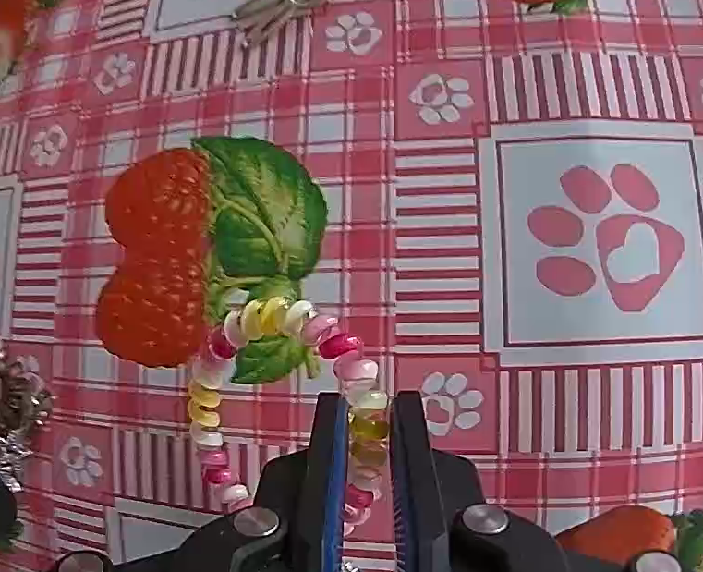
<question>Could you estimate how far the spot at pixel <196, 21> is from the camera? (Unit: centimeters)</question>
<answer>About 19.9 cm.</answer>
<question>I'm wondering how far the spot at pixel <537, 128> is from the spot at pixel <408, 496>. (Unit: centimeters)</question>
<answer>About 12.2 cm.</answer>
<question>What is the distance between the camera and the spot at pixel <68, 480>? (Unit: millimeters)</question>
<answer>About 183 mm.</answer>
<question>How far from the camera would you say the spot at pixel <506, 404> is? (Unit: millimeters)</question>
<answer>About 155 mm.</answer>
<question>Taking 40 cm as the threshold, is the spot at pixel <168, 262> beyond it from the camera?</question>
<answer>No.</answer>
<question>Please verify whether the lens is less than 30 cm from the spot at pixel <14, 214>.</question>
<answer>Yes.</answer>
